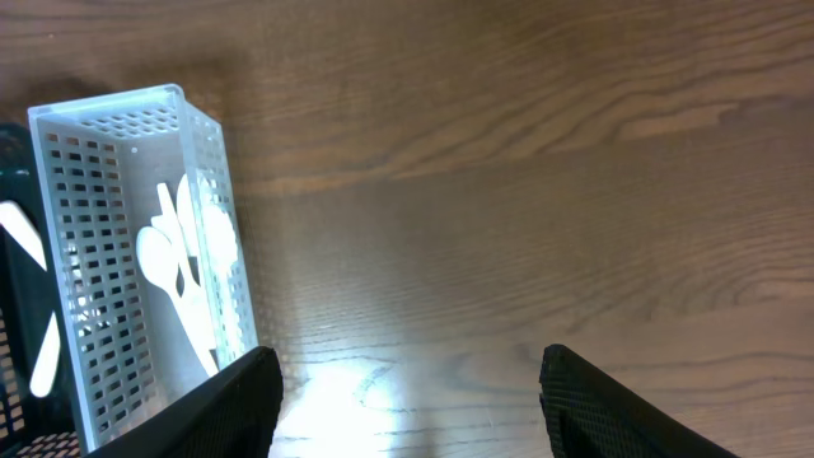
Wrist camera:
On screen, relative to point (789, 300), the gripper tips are lower.
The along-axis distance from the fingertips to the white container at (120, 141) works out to 31.9 cm.
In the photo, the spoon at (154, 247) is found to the left of the gripper.
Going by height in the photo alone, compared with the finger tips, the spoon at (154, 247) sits higher.
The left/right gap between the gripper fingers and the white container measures 27.5 cm to the left.
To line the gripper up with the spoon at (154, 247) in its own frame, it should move 24.4 cm to the left and 11.3 cm down.
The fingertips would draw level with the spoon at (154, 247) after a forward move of 28.1 cm.
